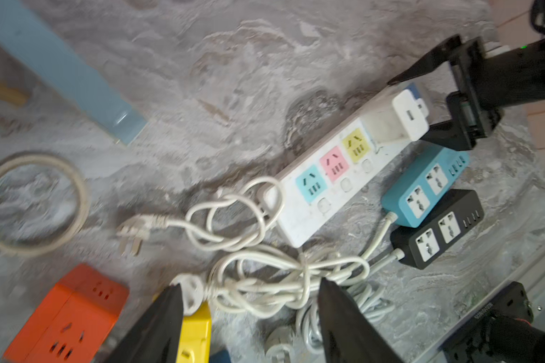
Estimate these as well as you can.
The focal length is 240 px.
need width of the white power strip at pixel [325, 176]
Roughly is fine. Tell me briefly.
Around 8 cm, I'd say.
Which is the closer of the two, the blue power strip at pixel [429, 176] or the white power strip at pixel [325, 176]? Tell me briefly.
The closer one is the white power strip.
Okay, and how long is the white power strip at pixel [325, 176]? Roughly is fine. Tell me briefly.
Around 21 cm, longest side.
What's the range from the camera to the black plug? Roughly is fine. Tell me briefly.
I'd estimate 36 cm.
